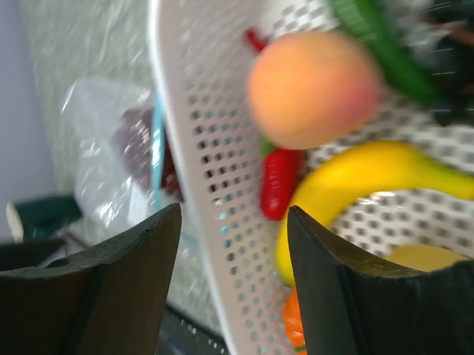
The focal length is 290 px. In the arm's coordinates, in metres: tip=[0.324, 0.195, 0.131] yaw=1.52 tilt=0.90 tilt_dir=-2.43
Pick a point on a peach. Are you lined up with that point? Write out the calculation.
Peach: at (316, 84)
Where the gripper would land if lowered straight down: (310, 179)
Gap right in the picture ≈ 0.021 m
Gap up in the picture ≈ 0.063 m
Picture right, in the arm's axes = (cos(yaw), sin(yaw)) = (cos(1.52), sin(1.52)) = (0.051, 0.999)
Picture up, in the arm's axes = (-sin(yaw), cos(yaw)) = (-0.999, 0.051)
Move = gap right × picture right + gap up × picture up = 0.021 × (0.051, 0.999) + 0.063 × (-0.999, 0.051) = (-0.062, 0.024) m
Target = tip + move = (0.324, 0.195) + (-0.062, 0.024) = (0.262, 0.219) m
Distance to move = √((-0.062)² + 0.024²) = 0.066 m
Lined up (within 0.02 m)? 0.066 ≥ 0.02, so no
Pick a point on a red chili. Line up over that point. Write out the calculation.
Red chili: at (282, 164)
Where the gripper would land if lowered straight down: (310, 179)
Gap right in the picture ≈ -0.027 m
Gap up in the picture ≈ 0.006 m
Picture right, in the arm's axes = (cos(yaw), sin(yaw)) = (cos(1.52), sin(1.52)) = (0.051, 0.999)
Picture up, in the arm's axes = (-sin(yaw), cos(yaw)) = (-0.999, 0.051)
Move = gap right × picture right + gap up × picture up = -0.027 × (0.051, 0.999) + 0.006 × (-0.999, 0.051) = (-0.007, -0.027) m
Target = tip + move = (0.324, 0.195) + (-0.007, -0.027) = (0.317, 0.168) m
Distance to move = √((-0.007)² + (-0.027)²) = 0.028 m
Lined up before moving (within 0.02 m)? 0.028 ≥ 0.02, so no
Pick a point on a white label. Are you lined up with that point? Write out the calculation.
White label: at (138, 201)
Where the gripper would land if lowered straight down: (310, 179)
Gap right in the picture ≈ -0.303 m
Gap up in the picture ≈ -0.102 m
Picture right, in the arm's axes = (cos(yaw), sin(yaw)) = (cos(1.52), sin(1.52)) = (0.051, 0.999)
Picture up, in the arm's axes = (-sin(yaw), cos(yaw)) = (-0.999, 0.051)
Move = gap right × picture right + gap up × picture up = -0.303 × (0.051, 0.999) + (-0.102) × (-0.999, 0.051) = (0.086, -0.308) m
Target = tip + move = (0.324, 0.195) + (0.086, -0.308) = (0.410, -0.113) m
Distance to move = √(0.086² + (-0.308)²) = 0.320 m
Lined up (within 0.02 m)? 0.320 ≥ 0.02, so no
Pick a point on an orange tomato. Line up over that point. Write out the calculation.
Orange tomato: at (292, 317)
Where the gripper would land if lowered straight down: (310, 179)
Gap right in the picture ≈ 0.001 m
Gap up in the picture ≈ -0.109 m
Picture right, in the arm's axes = (cos(yaw), sin(yaw)) = (cos(1.52), sin(1.52)) = (0.051, 0.999)
Picture up, in the arm's axes = (-sin(yaw), cos(yaw)) = (-0.999, 0.051)
Move = gap right × picture right + gap up × picture up = 0.001 × (0.051, 0.999) + (-0.109) × (-0.999, 0.051) = (0.109, -0.005) m
Target = tip + move = (0.324, 0.195) + (0.109, -0.005) = (0.433, 0.190) m
Distance to move = √(0.109² + (-0.005)²) = 0.109 m
Lined up before moving (within 0.02 m)? 0.109 ≥ 0.02, so no
